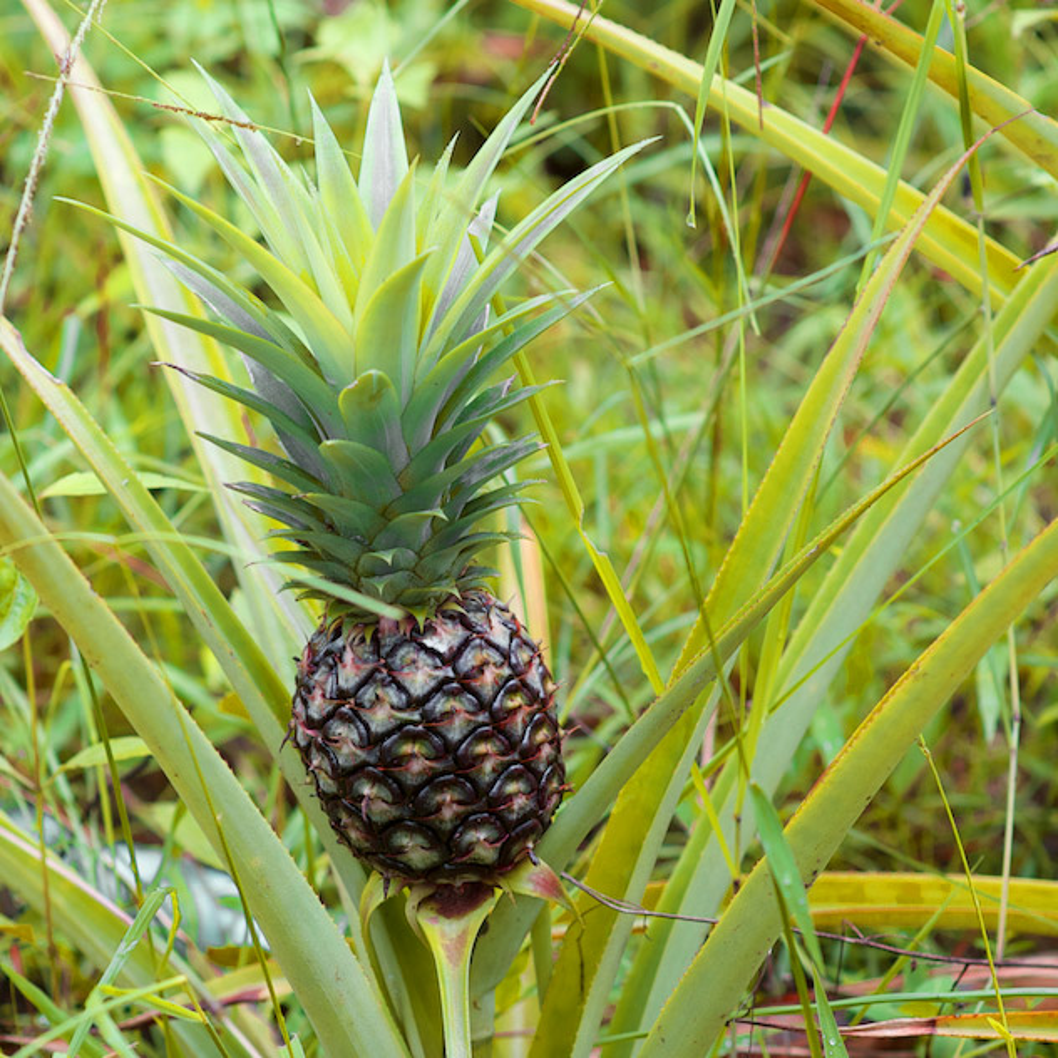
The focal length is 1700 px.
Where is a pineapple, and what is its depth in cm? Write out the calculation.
Pixel: (390, 479)
Endpoints: (384, 71), (451, 881)
Span in pixels = √((451 − 384)² + (881 − 71)²) = 813 px
Real span ≈ 30.8 cm
Distance from the camera = focal length × real span ÷ span in pixels = 1700 × 30.8 ÷ 813 = 64.4 cm
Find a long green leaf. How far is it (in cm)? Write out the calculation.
Pixel: (724, 598)
Endpoints: (570, 1047), (965, 156)
Span in pixels = √((965 − 570)² + (1047 − 156)²) = 975 px
Real span ≈ 38.5 cm
Distance from the camera = focal length × real span ÷ span in pixels = 1700 × 38.5 ÷ 975 = 67.1 cm
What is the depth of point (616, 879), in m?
0.686
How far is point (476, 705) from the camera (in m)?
0.637
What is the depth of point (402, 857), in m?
0.646
